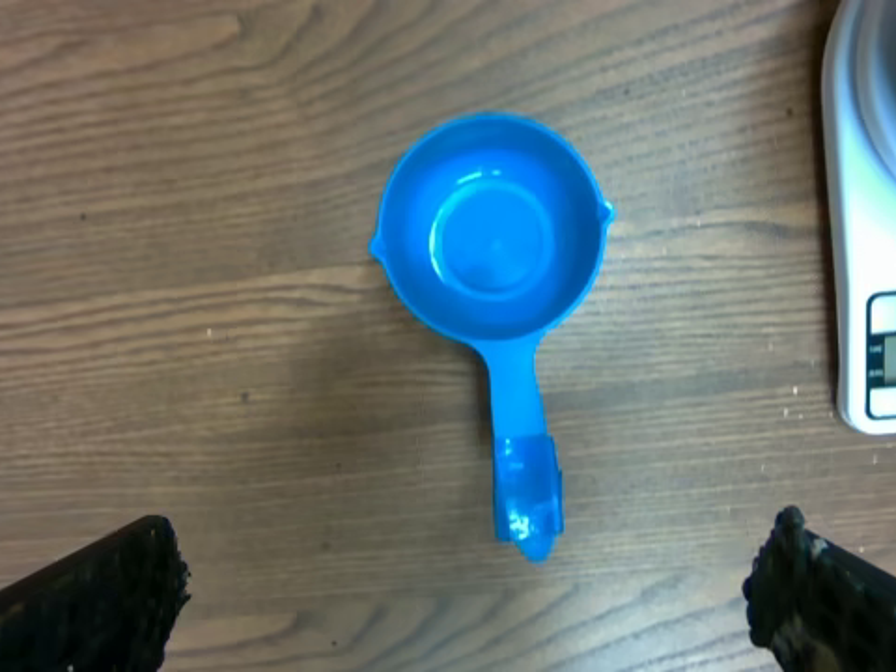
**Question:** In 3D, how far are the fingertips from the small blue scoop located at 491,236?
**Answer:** 194 millimeters.

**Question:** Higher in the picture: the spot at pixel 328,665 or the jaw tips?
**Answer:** The jaw tips.

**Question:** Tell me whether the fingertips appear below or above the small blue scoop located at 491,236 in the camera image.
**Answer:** Below.

